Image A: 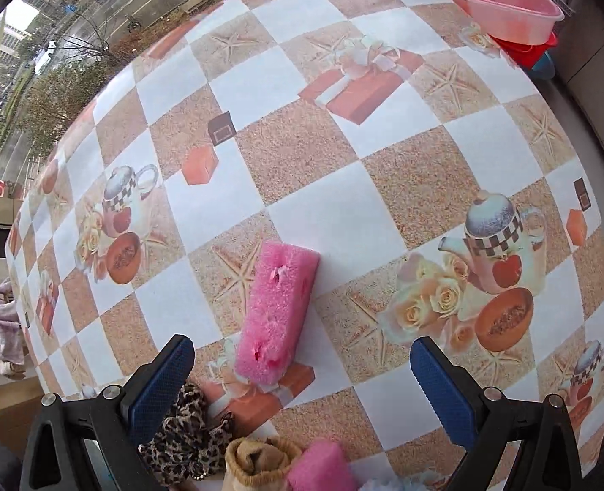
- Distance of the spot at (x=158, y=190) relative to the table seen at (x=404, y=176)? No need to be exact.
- 18 cm.
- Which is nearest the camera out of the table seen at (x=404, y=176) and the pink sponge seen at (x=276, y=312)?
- The pink sponge.
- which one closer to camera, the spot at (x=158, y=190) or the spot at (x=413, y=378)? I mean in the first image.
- The spot at (x=413, y=378).
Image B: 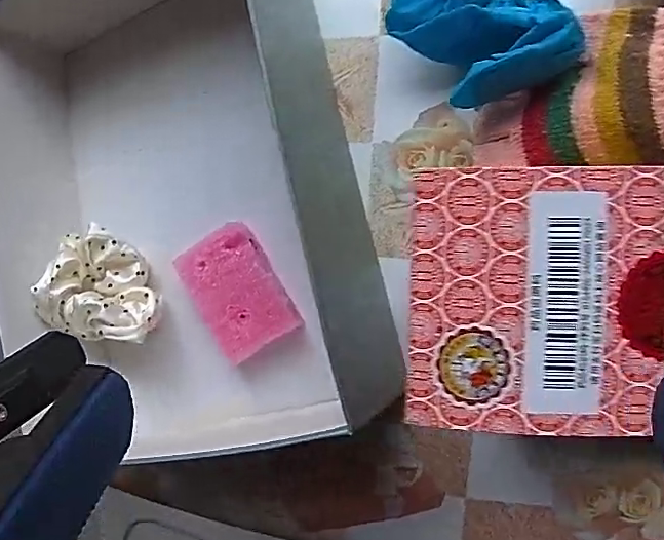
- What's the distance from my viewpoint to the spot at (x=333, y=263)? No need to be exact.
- 28 cm.
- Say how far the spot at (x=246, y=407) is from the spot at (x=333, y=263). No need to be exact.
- 14 cm.
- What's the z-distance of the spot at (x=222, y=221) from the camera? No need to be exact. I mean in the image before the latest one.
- 17 cm.
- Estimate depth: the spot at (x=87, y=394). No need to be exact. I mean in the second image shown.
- 10 cm.
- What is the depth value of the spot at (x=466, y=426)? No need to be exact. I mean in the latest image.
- 18 cm.
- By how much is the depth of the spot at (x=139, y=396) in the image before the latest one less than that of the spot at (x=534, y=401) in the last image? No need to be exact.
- 11 cm.
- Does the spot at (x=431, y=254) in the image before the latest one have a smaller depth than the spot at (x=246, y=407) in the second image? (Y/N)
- Y.
